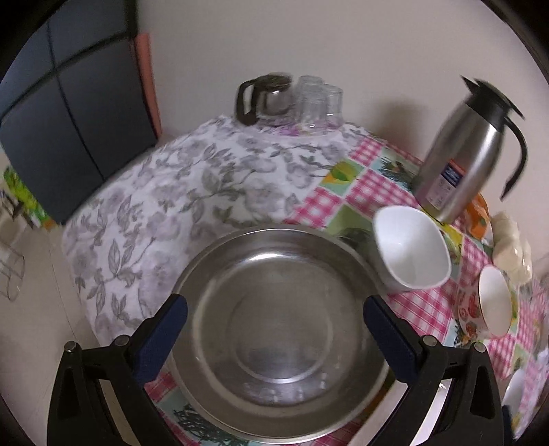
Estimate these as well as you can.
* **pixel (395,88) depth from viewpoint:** 13.5 inches
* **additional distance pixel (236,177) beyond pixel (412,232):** 3.4 inches
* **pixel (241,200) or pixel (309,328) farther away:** pixel (241,200)
